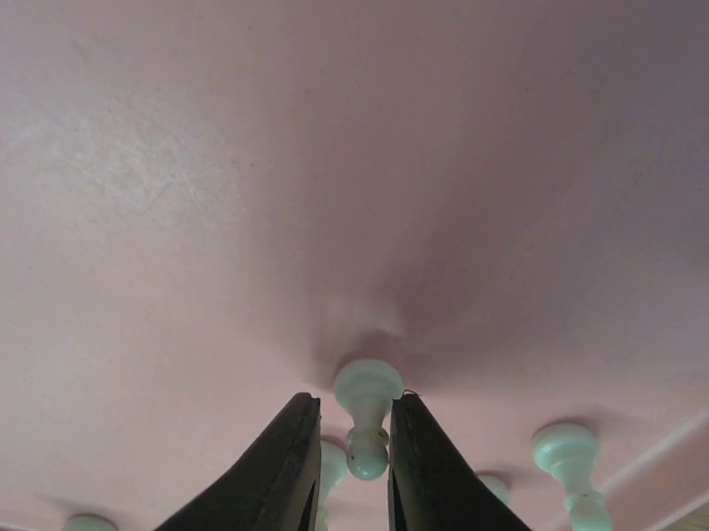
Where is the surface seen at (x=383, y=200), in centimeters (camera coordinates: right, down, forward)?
(0.5, -1.1, 7.7)

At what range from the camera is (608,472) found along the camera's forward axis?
118mm

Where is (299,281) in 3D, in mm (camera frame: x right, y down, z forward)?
(-11, 3, 87)

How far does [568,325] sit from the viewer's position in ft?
0.30

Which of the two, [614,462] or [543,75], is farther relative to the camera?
[614,462]

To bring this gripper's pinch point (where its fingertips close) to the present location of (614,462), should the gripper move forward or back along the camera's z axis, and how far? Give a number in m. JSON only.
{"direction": "forward", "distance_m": 0.020}

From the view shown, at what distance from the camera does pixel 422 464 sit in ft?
0.20

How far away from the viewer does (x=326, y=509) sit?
0.13 meters

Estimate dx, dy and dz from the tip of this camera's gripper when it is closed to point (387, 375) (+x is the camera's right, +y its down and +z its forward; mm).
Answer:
(6, -9, 1)

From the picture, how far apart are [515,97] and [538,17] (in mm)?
11

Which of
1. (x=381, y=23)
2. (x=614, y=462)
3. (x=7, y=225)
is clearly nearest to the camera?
(x=381, y=23)

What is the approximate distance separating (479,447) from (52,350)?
0.11 m

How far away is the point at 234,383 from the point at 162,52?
72 millimetres

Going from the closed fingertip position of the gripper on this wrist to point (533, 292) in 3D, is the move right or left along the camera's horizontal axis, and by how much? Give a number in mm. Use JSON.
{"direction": "right", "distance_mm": 35}

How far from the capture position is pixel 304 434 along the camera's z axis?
0.229ft

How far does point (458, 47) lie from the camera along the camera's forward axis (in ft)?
0.21

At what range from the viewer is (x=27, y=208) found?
0.263 feet

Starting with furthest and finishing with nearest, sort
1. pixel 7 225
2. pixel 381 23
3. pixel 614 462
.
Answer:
pixel 614 462 → pixel 7 225 → pixel 381 23

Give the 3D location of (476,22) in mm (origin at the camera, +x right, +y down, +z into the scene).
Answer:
(17, -35, 62)

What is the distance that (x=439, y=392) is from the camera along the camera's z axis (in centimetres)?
10.3

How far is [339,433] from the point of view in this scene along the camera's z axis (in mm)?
112

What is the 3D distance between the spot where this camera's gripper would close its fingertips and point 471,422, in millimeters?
31

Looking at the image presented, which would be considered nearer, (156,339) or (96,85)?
(96,85)

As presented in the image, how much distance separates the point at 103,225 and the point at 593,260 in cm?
9.3

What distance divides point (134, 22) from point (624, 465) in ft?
0.48

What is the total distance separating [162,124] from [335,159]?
0.095 ft

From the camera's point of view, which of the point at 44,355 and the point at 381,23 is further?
the point at 44,355
